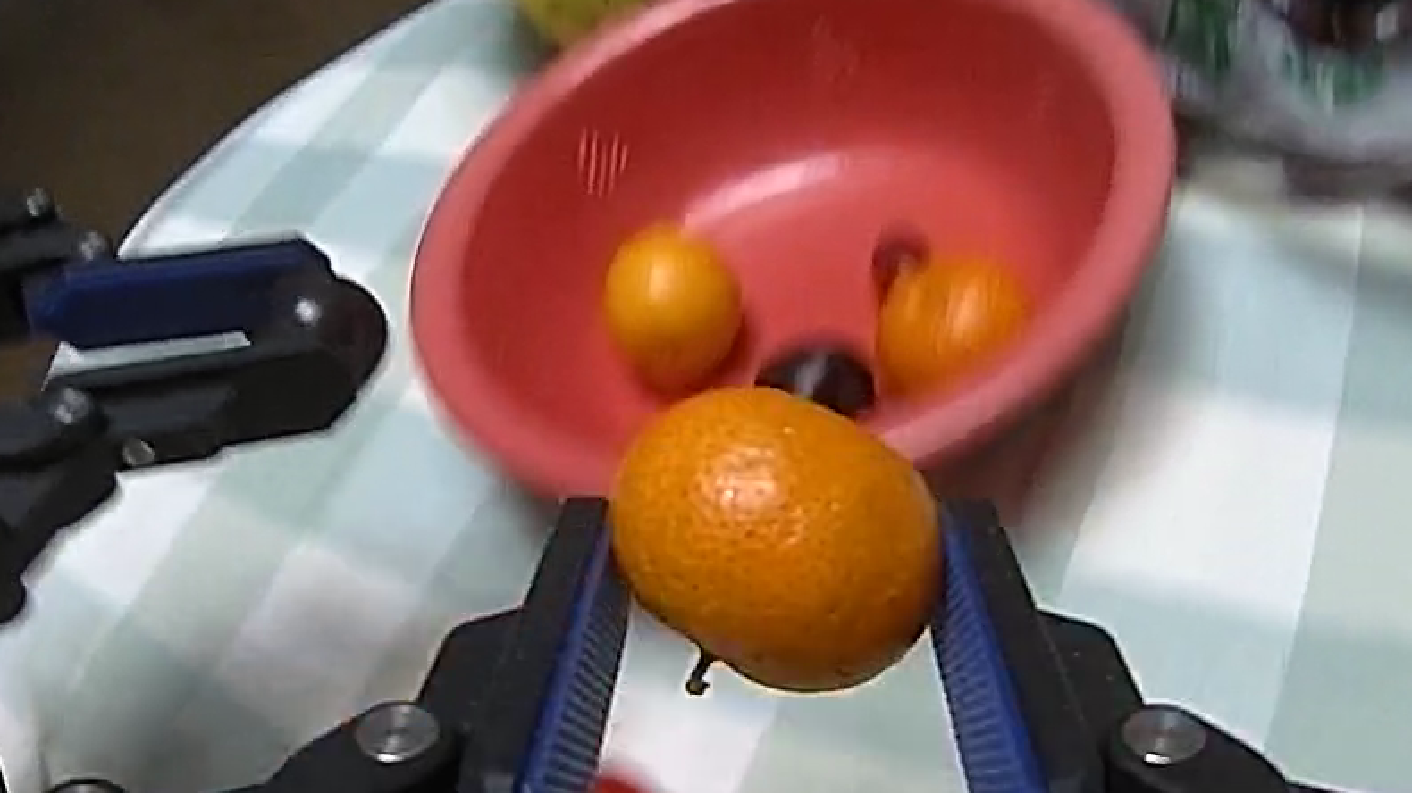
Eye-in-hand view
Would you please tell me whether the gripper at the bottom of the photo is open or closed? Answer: Partly open, closed around a fruit.
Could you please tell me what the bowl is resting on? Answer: The bowl is resting on a table covered with a checkered cloth.
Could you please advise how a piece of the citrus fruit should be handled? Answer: Please hold it gently but securely, so that the peel isn't bruised and the fruit doesn't slip.
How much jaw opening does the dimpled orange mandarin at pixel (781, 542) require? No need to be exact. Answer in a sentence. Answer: That'd be about 35 mm.
